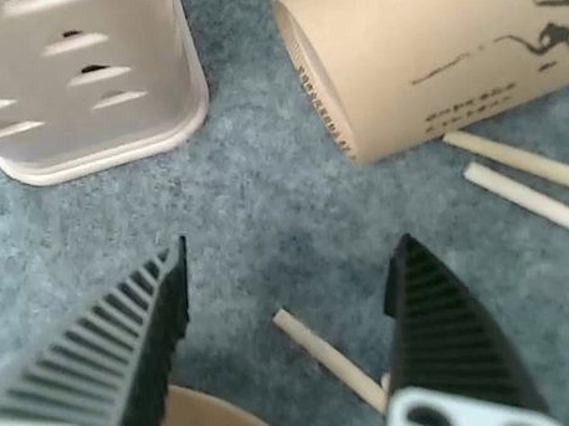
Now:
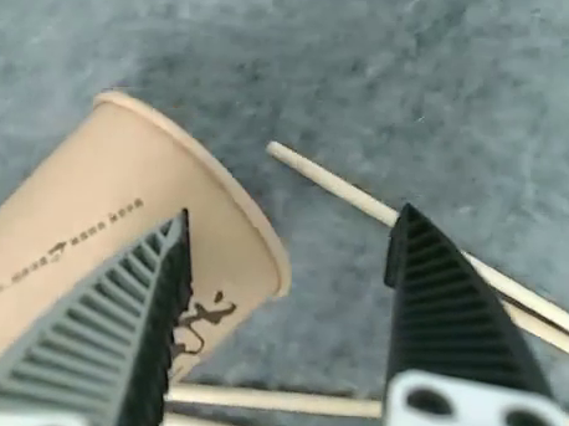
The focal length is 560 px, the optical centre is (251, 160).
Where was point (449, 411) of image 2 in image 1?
on the gripper
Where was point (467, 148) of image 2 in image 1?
out of view
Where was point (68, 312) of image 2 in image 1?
on the gripper
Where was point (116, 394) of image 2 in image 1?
on the gripper
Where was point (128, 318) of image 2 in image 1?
on the gripper
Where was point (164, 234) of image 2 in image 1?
on the gripper
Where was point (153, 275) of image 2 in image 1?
on the gripper
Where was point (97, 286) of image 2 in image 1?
on the gripper
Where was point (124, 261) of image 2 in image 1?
on the gripper
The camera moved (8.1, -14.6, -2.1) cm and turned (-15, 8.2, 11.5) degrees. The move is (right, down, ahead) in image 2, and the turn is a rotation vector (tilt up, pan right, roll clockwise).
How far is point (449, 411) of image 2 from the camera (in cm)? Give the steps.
Same point in image 1: it moves with the camera, so can't triangulate
Depth: about 7.5 cm
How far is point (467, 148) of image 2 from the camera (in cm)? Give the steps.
Same point in image 1: out of view, so can't triangulate
Depth: about 20.3 cm
